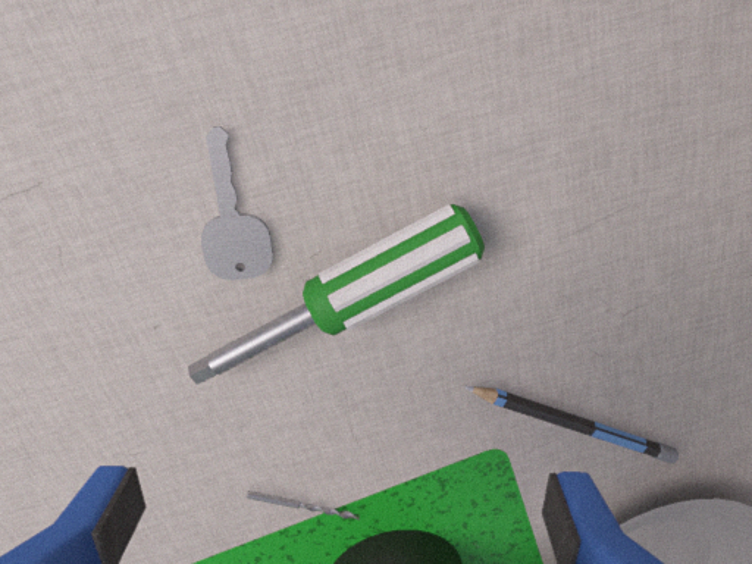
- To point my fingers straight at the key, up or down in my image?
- Up
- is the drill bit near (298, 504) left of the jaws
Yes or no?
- Yes
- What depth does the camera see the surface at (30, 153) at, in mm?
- Roughly 193 millimeters
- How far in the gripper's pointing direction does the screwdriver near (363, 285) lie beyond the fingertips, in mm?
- Roughly 89 millimeters
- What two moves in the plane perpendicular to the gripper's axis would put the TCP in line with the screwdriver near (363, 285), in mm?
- 2 millimeters right, then 9 millimeters up
